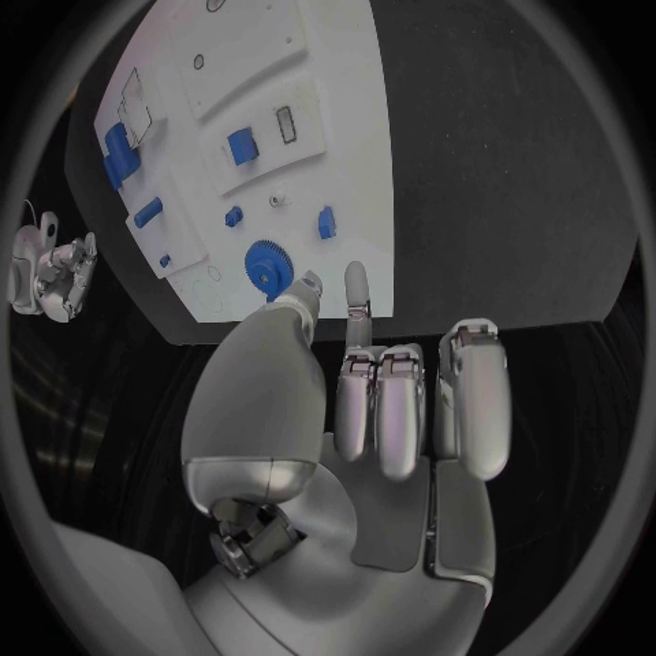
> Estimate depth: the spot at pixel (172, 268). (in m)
0.214
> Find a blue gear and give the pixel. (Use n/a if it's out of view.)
(269, 264)
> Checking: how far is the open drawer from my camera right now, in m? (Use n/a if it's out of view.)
n/a
